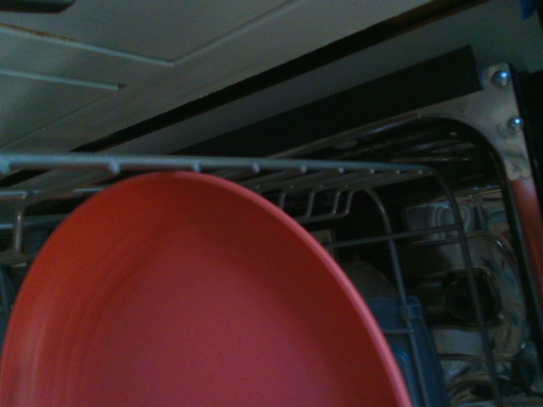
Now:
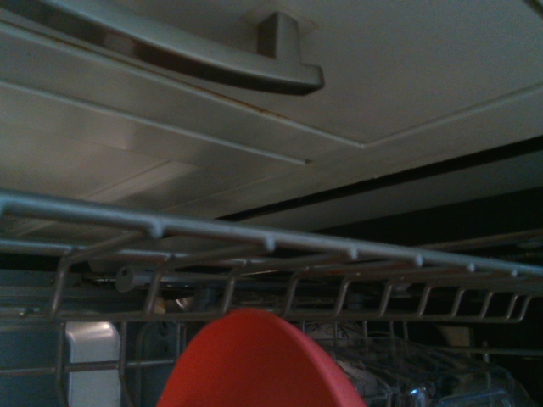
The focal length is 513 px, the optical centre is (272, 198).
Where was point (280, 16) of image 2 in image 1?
out of view
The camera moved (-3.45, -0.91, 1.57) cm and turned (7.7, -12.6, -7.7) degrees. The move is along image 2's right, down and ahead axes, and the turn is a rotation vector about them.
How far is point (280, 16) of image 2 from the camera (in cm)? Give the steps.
Same point in image 1: out of view, so can't triangulate
Depth by eye ≈ 16.4 cm
